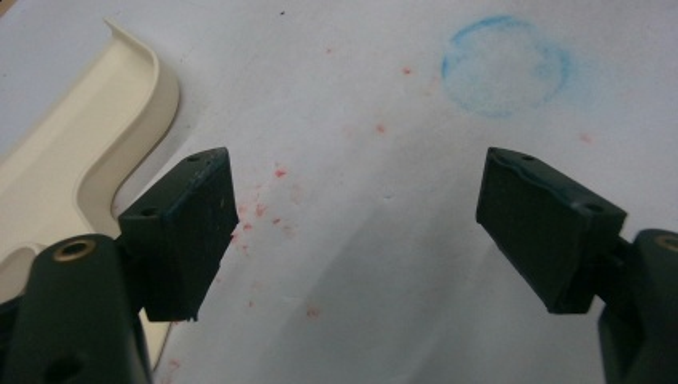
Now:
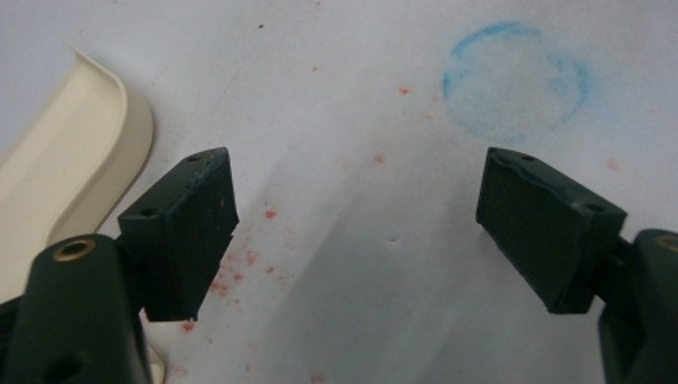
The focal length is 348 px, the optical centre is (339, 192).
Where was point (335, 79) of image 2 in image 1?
[346, 60]
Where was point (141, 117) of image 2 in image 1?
[170, 86]
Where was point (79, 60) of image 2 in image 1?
[115, 36]
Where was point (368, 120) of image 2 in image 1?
[373, 96]
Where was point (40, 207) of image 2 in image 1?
[71, 164]
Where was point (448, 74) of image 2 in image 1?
[447, 58]
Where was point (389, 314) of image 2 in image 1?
[380, 259]
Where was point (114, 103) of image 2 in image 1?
[144, 75]
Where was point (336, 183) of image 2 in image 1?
[341, 148]
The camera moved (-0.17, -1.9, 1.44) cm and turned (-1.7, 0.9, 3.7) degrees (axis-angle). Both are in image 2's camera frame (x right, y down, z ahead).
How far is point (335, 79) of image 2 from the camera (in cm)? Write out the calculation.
Same point in image 1: (346, 60)
Lens distortion: small
With the camera's turn undone = (346, 60) rotated by (1.7, -0.9, -3.7) degrees = (332, 48)
Disparity in y = 48 - 79 = -31 px
Pixels from centre = 48 - 192 = -144 px
Depth = (focal length * move down - pixels from centre * move ahead) / disparity = (348 * (-1.9) - (-144) * 1.44) / (-31) = (-661.2 - (-207.36)) / (-31) = -453.84 / (-31) = 14.6 cm
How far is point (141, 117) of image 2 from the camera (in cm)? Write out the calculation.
Same point in image 1: (170, 86)
Lens distortion: small
With the camera's turn undone = (170, 86) rotated by (1.7, -0.9, -3.7) degrees = (155, 85)
Disparity in y = 85 - 117 = -32 px
Pixels from centre = 85 - 192 = -107 px
Depth = (focal length * move down - pixels from centre * move ahead) / disparity = (348 * (-1.9) - (-107) * 1.44) / (-32) = (-661.2 - (-154.08)) / (-32) = -507.12 / (-32) = 15.8 cm
